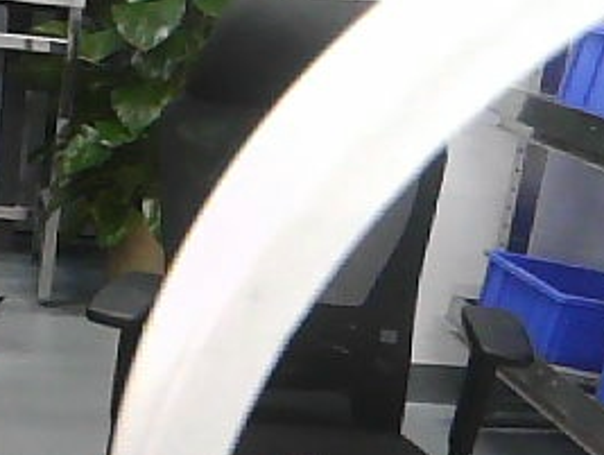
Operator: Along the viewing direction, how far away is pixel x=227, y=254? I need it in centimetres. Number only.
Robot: 8.4
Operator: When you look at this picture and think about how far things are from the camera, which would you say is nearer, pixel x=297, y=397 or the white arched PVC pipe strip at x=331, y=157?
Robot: white arched PVC pipe strip at x=331, y=157
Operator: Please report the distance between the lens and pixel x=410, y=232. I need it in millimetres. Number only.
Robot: 2006
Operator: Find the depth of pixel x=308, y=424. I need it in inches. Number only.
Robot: 76.0
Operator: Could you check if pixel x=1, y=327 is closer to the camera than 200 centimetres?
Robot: No.
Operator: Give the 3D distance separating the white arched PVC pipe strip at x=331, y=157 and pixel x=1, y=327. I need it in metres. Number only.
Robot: 3.285
